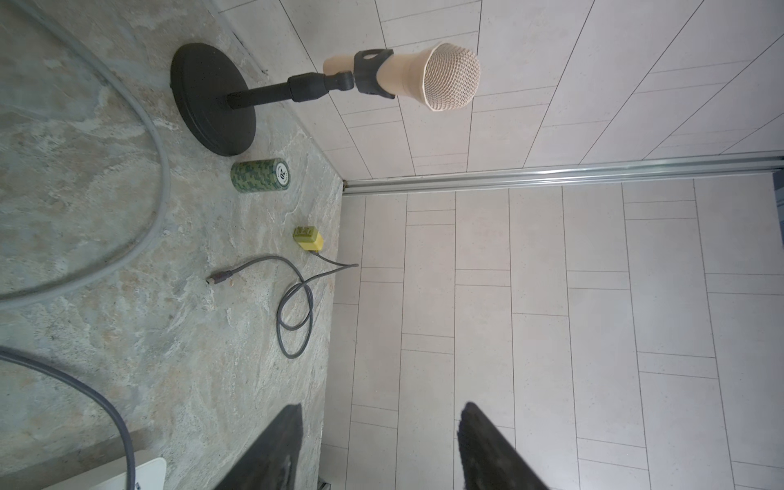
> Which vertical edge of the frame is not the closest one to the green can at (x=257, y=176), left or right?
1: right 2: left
1: right
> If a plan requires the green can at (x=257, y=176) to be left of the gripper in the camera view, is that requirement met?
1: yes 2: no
1: yes
